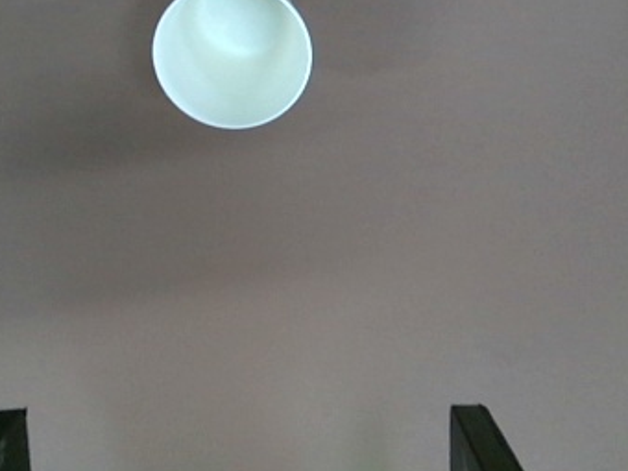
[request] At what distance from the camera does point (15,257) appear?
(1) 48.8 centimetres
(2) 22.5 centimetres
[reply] 1
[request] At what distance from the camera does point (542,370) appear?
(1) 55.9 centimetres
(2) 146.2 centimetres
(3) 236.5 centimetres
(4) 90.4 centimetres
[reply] 1
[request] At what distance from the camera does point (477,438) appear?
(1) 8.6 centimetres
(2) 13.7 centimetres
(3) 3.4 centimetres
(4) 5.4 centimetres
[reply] 2
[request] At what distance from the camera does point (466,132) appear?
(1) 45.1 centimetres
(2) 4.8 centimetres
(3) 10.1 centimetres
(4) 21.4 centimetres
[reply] 1
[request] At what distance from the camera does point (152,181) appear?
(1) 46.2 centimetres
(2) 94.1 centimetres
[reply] 1
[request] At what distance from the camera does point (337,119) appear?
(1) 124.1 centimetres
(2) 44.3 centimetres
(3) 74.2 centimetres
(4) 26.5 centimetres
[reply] 2
